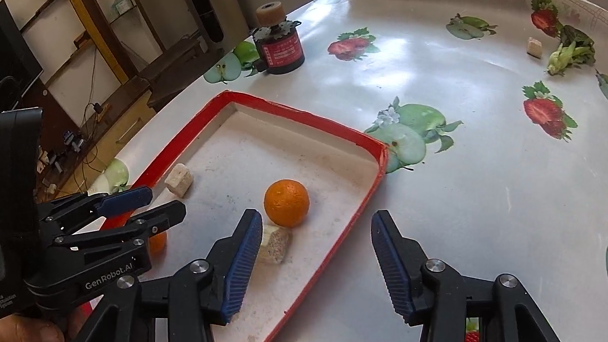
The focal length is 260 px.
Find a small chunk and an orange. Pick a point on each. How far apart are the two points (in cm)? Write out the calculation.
Small chunk: pixel (178, 180), depth ~ 23.1 cm
Orange: pixel (285, 201), depth ~ 18.2 cm
Offset in the image plane ~ 11.2 cm
Depth offset = 23.1 - 18.2 = 4.9 cm
Distance = sqrt(offset in the image plane**2 + depth offset**2) = sqrt(11.2**2 + 4.9**2) = 12.2 cm
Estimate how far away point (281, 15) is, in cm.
28.5
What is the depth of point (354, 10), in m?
0.426
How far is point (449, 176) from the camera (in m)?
0.194
